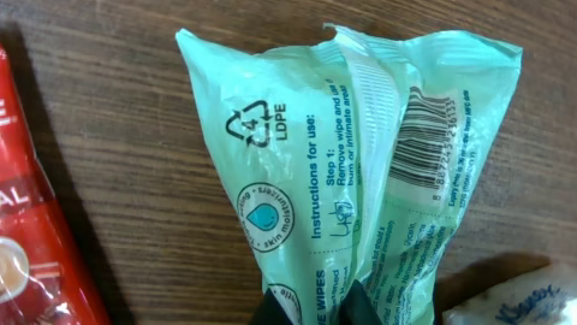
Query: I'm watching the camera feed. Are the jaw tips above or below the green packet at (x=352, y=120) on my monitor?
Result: below
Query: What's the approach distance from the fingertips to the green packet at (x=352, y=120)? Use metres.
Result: 0.006
